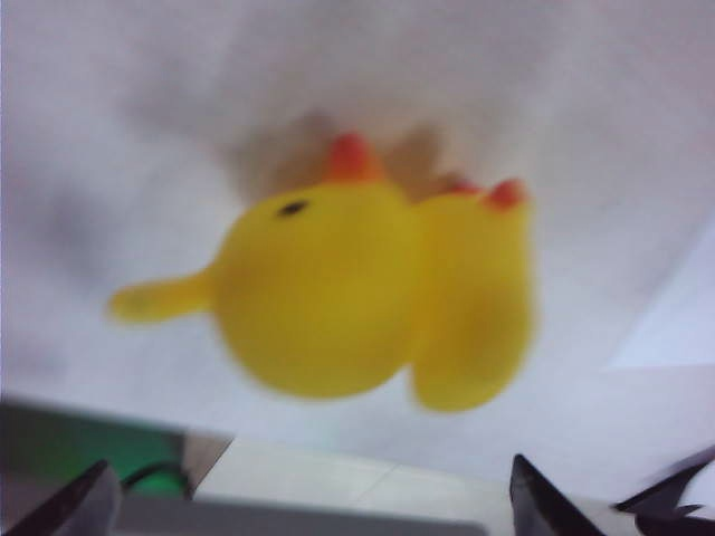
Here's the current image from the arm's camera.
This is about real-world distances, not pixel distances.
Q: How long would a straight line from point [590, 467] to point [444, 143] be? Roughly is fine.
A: 17 centimeters
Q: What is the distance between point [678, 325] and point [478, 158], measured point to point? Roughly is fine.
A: 9 centimeters
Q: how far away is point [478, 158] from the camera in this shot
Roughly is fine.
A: 10 centimeters
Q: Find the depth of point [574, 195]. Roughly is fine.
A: 11 centimeters
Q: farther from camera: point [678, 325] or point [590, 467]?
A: point [590, 467]
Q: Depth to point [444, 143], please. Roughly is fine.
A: 10 centimeters
